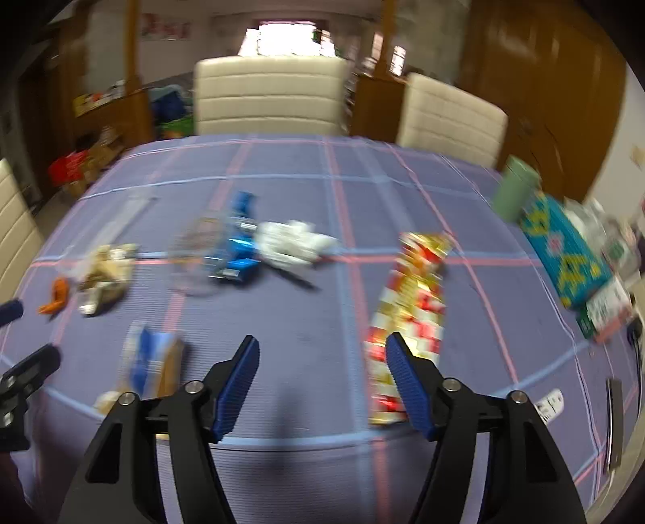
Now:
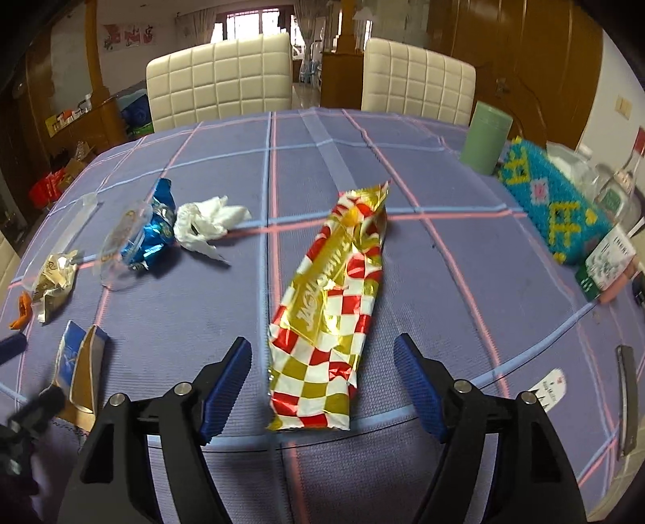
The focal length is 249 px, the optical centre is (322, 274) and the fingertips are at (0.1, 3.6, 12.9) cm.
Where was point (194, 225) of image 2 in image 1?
[288, 246]
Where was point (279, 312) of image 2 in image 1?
[374, 332]
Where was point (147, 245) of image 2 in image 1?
[235, 257]
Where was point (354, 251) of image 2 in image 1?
[421, 288]
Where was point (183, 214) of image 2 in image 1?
[274, 233]
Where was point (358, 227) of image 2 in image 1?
[423, 268]
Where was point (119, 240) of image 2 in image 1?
[195, 245]
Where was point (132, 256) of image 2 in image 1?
[221, 266]
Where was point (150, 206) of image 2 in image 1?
[231, 217]
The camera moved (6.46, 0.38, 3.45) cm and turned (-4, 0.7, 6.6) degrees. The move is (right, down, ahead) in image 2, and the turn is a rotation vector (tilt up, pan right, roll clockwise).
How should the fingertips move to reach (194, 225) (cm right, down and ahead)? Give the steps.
Same point in image 1: (288, 246)
Lens distortion: too large to triangulate
Depth ≈ 17.6 cm
Right of the camera ≈ -10.1 cm
Down from the camera ≈ -3.9 cm
Offset = (right, down, depth) − fingertips = (-10.1, -3.9, 17.6) − (0.1, 3.6, 12.9) = (-10.2, -7.5, 4.7) cm
Between the fingers? no
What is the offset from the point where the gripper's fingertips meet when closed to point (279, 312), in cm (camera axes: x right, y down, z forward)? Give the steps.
Same point in image 1: (374, 332)
Lens distortion: small
Corrected for the turn = (374, 332) rotated by (4, -0.7, -6.6) degrees = (375, 308)
Shift in x = 375 − 279 = 96 px
Pixels from centre = 375 − 322 = 53 px
Depth = (focal length × move right − pixels from centre × move ahead) / shift = (249 × 6.46 − 53 × 3.45) / 96 = (1608.54 − 182.85) / 96 = 1425.69 / 96 = 14.9 cm
Right of the camera = (x − centre x) × depth / focal length = (279 − 322) × 14.9 / 249 = -2.6 cm
Down from the camera = (y − centre y) × depth / focal length = (312 − 274) × 14.9 / 249 = 2.3 cm
Offset = (right, down, depth) − fingertips = (-2.6, 2.3, 14.9) − (0.1, 3.6, 12.9) = (-2.7, -1.3, 2.0) cm
Between the fingers? no
